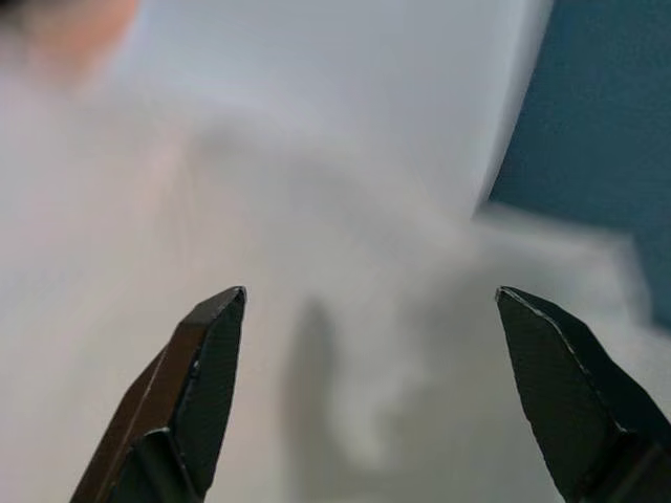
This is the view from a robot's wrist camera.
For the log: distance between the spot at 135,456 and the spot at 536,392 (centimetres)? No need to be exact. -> It comes to 8 centimetres.
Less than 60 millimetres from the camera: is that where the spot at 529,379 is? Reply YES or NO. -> NO
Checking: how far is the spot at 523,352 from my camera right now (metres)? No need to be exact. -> 0.10 metres.
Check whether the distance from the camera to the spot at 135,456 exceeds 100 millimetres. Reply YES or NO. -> NO
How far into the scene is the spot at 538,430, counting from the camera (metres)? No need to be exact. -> Around 0.09 metres.
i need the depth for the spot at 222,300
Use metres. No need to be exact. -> Its depth is about 0.10 metres.
